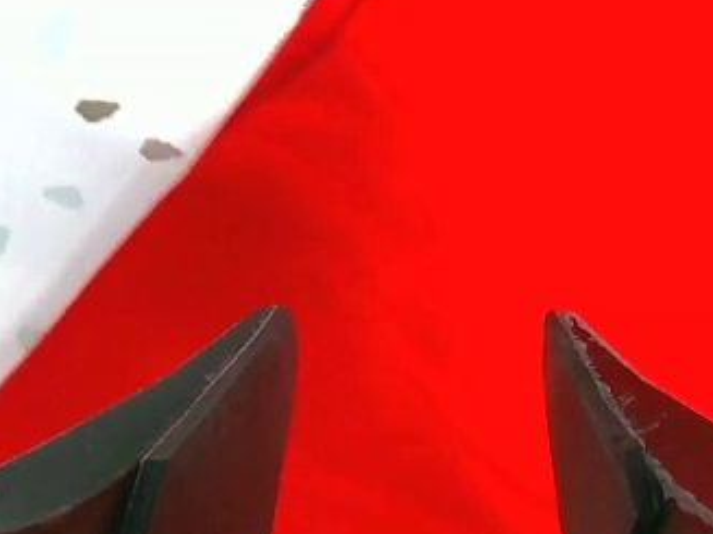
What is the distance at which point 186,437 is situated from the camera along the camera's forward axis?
3.74 inches

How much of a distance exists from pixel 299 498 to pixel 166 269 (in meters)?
0.07

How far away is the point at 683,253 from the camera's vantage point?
0.803 ft

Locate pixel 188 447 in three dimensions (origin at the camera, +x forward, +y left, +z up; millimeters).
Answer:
(93, 17, -19)

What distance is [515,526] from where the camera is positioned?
0.25 metres

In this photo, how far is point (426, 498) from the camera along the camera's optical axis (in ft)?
0.79

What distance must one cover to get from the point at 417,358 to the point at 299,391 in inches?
1.26

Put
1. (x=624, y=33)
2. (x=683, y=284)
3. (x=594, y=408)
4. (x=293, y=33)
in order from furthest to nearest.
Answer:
(x=683, y=284) > (x=624, y=33) > (x=293, y=33) > (x=594, y=408)

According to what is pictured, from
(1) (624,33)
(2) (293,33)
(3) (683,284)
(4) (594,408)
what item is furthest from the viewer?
(3) (683,284)

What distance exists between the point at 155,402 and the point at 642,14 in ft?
0.58

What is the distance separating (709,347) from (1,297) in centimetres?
19.7

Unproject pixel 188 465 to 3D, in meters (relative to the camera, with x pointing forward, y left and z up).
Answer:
(0.093, 0.017, -0.020)

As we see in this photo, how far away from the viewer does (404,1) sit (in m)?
0.21

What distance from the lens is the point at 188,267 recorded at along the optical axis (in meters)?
0.21

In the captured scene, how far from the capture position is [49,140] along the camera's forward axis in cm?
19.6

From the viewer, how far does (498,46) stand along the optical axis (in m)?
0.21

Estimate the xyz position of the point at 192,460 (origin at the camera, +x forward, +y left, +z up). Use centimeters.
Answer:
(9.5, 1.7, -2.0)

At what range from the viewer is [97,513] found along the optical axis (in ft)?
0.24

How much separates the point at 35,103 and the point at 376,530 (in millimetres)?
140

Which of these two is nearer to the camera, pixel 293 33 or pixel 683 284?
pixel 293 33

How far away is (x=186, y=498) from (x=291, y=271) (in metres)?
0.12

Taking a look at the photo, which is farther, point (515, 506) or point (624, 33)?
point (515, 506)

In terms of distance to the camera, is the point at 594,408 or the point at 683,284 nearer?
the point at 594,408
